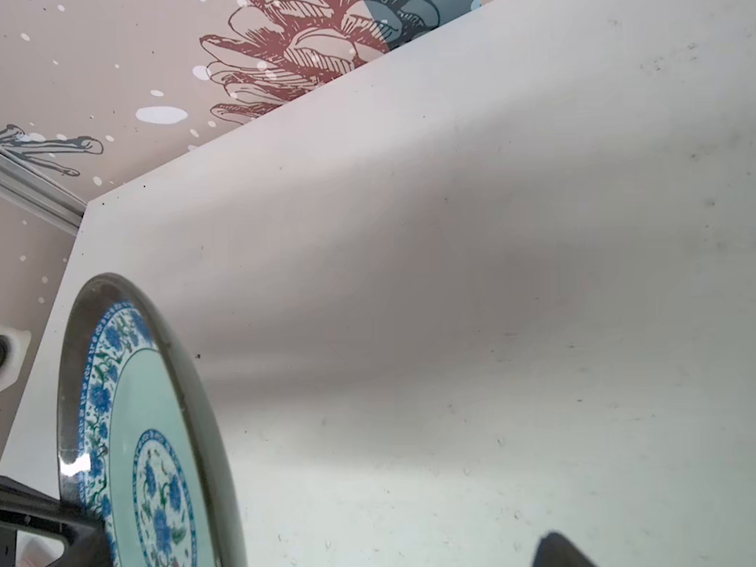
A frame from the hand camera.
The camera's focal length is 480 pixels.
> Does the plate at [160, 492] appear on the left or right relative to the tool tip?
Left.
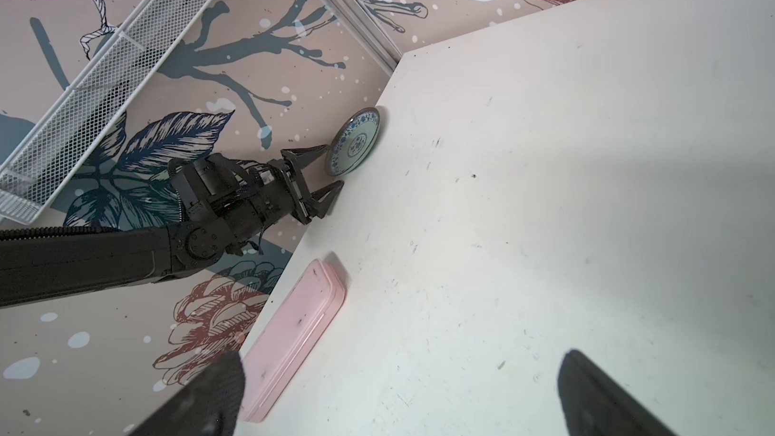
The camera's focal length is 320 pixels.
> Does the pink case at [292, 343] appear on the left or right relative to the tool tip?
Left.
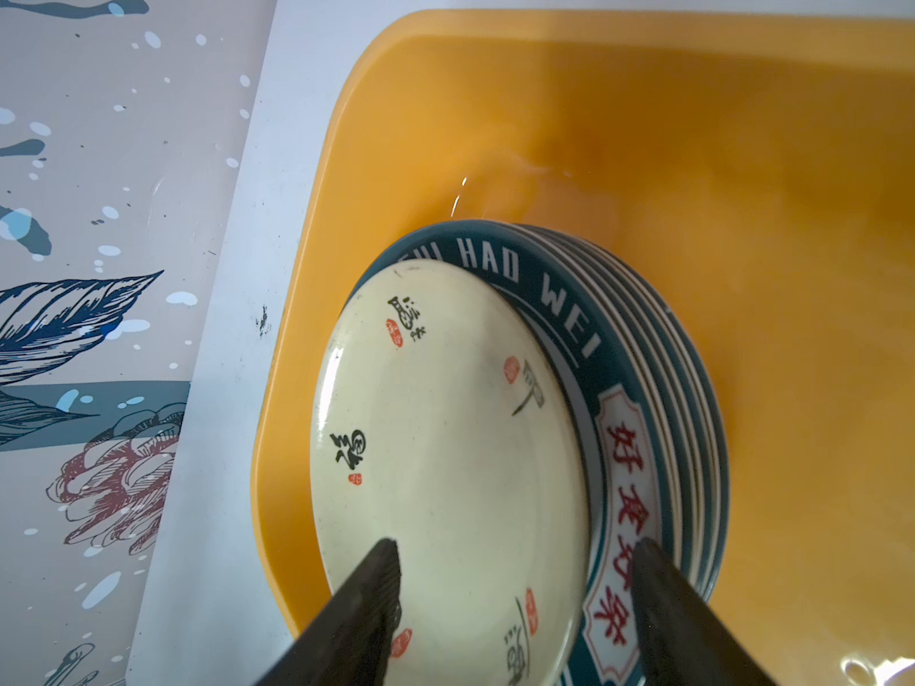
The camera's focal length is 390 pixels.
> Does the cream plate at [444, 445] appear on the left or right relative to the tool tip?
Left.
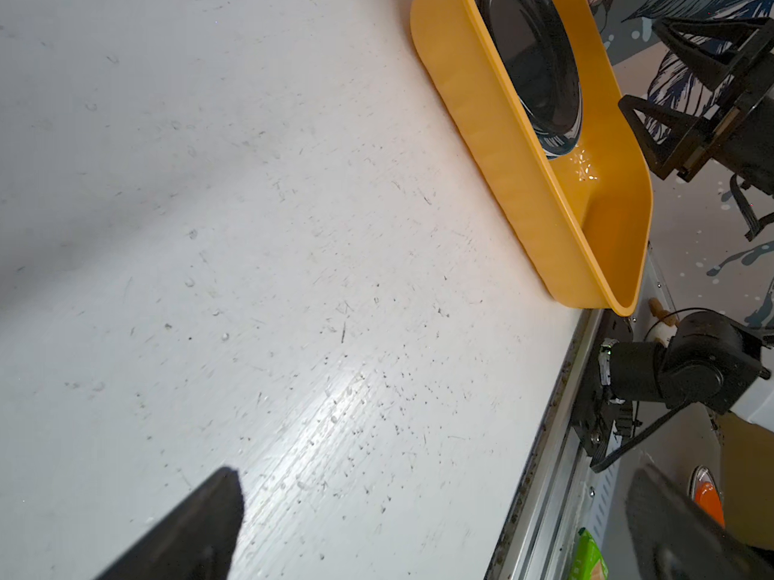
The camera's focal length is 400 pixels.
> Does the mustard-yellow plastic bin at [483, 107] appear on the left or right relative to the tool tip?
Right.
